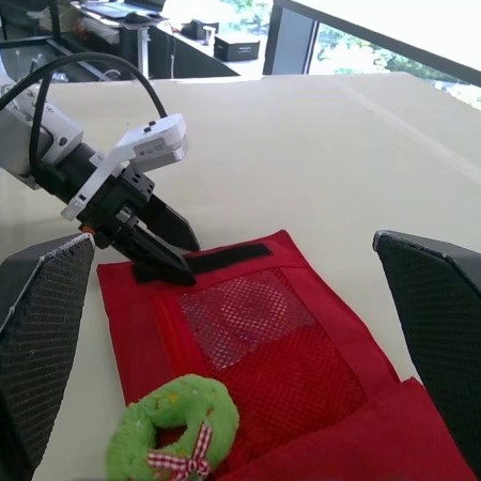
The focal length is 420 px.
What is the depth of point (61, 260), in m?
0.084
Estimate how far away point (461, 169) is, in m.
0.525
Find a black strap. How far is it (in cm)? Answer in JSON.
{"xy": [216, 261], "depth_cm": 36.3}
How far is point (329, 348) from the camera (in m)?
0.296
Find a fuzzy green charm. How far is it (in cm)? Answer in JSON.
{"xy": [192, 400], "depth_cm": 23.5}
